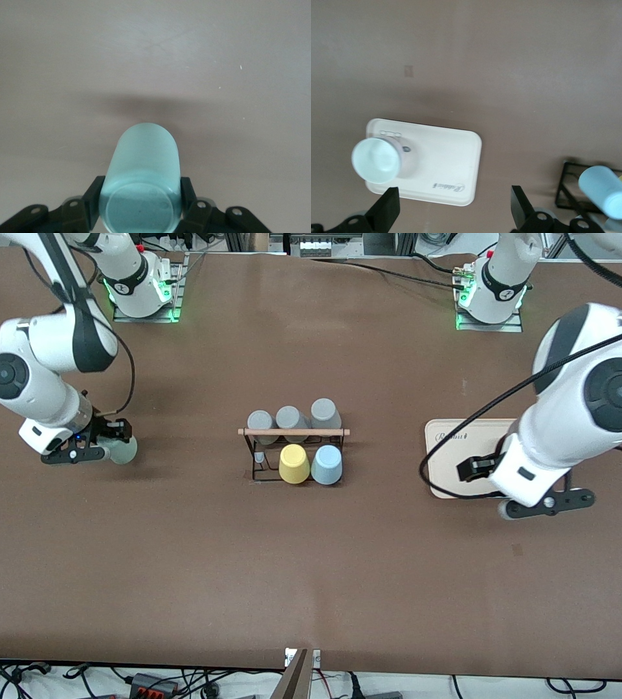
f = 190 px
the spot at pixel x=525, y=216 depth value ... 11.3 cm
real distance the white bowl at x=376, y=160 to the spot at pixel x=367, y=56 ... 27.3 cm
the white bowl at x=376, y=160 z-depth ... 50.8 cm
